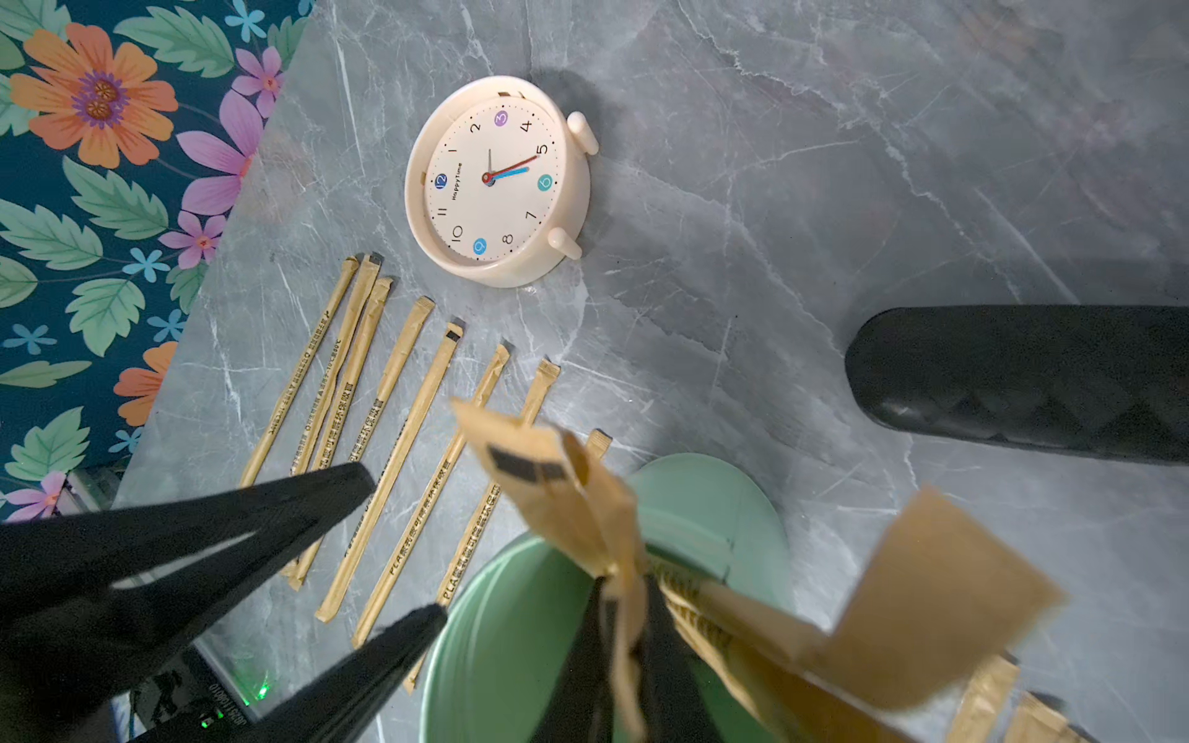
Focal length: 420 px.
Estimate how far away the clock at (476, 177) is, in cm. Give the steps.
Actual size ≈ 12.9 cm
Endpoints: (407, 167), (589, 195)
Apparent size = √((589 − 407)² + (195 − 167)²) = 184 px
Depth = focal length × actual size / apparent size = 420 × 12.9 / 184 = 29.4 cm
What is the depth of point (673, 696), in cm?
6.2
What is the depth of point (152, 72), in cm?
37.6
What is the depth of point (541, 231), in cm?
25.0
